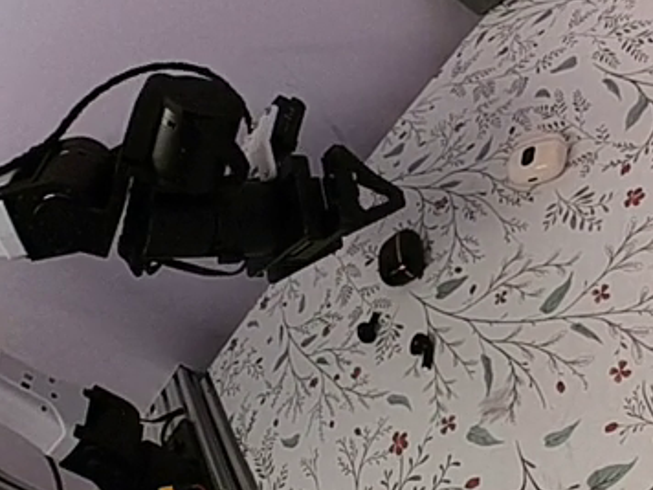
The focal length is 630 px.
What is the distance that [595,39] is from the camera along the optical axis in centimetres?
54.6

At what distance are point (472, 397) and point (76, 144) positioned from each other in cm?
33.2

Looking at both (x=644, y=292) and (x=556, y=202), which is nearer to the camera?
(x=644, y=292)

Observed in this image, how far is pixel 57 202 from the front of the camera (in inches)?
14.88

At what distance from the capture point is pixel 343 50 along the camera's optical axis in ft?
2.572

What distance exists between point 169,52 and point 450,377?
505mm

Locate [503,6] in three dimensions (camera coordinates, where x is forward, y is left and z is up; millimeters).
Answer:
(733, -217, 305)

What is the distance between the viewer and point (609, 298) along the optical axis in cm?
37.6

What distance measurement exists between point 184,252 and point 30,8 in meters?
0.431

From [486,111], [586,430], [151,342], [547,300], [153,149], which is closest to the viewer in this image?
[586,430]

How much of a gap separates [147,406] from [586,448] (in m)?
0.652

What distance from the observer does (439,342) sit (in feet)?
1.569

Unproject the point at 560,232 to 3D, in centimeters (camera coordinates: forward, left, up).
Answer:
(44.2, -17.3, 1.0)

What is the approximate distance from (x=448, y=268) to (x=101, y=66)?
0.466 m

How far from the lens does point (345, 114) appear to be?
813 mm

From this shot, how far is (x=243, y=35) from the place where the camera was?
73.7 centimetres

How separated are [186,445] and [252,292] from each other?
231 millimetres

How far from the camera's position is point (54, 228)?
1.260 ft

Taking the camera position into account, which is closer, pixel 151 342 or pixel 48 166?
pixel 48 166

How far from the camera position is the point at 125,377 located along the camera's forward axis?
0.810m

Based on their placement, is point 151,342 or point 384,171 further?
point 151,342

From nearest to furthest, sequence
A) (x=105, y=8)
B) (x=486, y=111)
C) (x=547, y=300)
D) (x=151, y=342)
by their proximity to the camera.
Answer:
1. (x=547, y=300)
2. (x=486, y=111)
3. (x=105, y=8)
4. (x=151, y=342)

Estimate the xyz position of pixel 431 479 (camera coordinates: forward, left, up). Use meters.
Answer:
(0.402, -0.069, -0.160)
